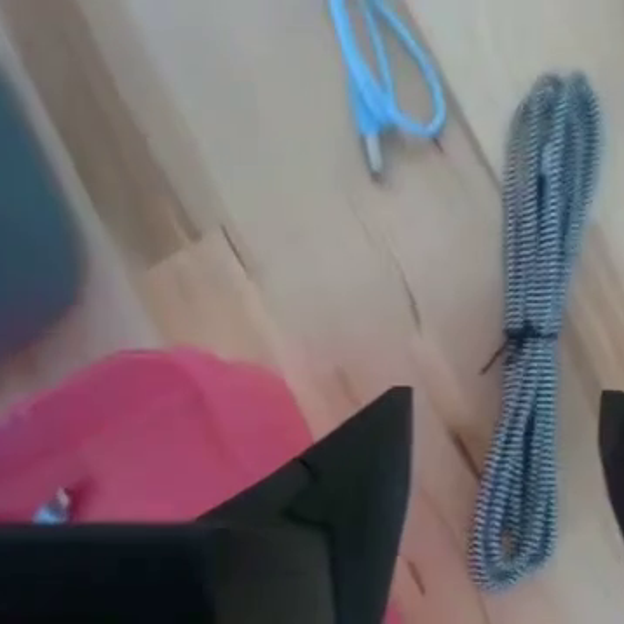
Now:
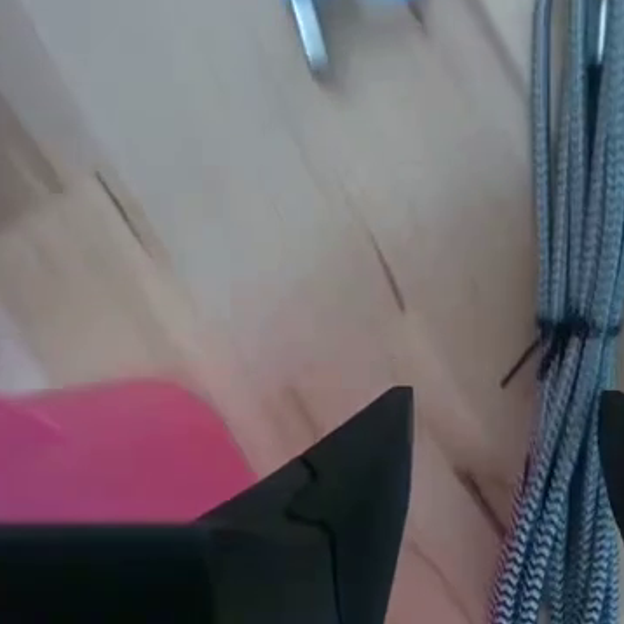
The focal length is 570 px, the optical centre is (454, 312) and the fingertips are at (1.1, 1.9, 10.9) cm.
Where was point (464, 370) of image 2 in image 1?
[456, 362]
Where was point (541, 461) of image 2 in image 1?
[504, 425]
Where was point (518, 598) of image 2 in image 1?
[486, 526]
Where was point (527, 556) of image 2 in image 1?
[491, 498]
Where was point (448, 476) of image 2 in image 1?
[444, 437]
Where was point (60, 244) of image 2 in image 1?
[192, 272]
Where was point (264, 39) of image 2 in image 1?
[342, 152]
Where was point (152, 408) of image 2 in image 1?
[248, 380]
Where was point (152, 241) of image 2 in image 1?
[255, 272]
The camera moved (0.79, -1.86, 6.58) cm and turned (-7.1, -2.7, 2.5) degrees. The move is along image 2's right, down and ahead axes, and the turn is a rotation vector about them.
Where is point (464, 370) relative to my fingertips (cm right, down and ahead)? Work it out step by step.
Match in image 1: (456, 362)
Lens distortion: small
With the camera's turn undone = (456, 362) rotated by (7.1, 2.7, -2.5) degrees = (483, 291)
Disparity in y = 291 - 370 = -79 px
Pixels from centre = 291 - 312 = -21 px
Depth = (focal length × move down - pixels from centre × move ahead) / disparity = (570 × (-1.86) - (-21) × 6.58) / (-79) = (-1060.2 - (-138.18)) / (-79) = -922.02 / (-79) = 11.7 cm
Right of the camera = (x - centre x) × depth / focal length = (464 - 454) × 11.7 / 570 = 0.2 cm
Down from the camera = (y - centre y) × depth / focal length = (370 - 312) × 11.7 / 570 = 1.2 cm
Offset = (right, down, depth) - fingertips = (0.2, 1.2, 11.7) - (1.1, 1.9, 10.9) = (-0.9, -0.7, 0.8) cm
Is that point where the fingertips would close? maybe
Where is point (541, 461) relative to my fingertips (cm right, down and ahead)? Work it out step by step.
Match in image 1: (504, 425)
Lens distortion: small
With the camera's turn undone = (504, 425) rotated by (7.1, 2.7, -2.5) degrees = (533, 351)
Disparity in y = 351 - 461 = -110 px
Pixels from centre = 351 - 312 = 39 px
Depth = (focal length × move down - pixels from centre × move ahead) / disparity = (570 × (-1.86) - 39 × 6.58) / (-110) = (-1060.2 - 256.62) / (-110) = -1316.82 / (-110) = 12.0 cm
Right of the camera = (x - centre x) × depth / focal length = (541 - 454) × 12.0 / 570 = 1.8 cm
Down from the camera = (y - centre y) × depth / focal length = (461 - 312) × 12.0 / 570 = 3.1 cm
Offset = (right, down, depth) - fingertips = (1.8, 3.1, 12.0) - (1.1, 1.9, 10.9) = (0.7, 1.2, 1.1) cm
Is that point where the fingertips would close? maybe
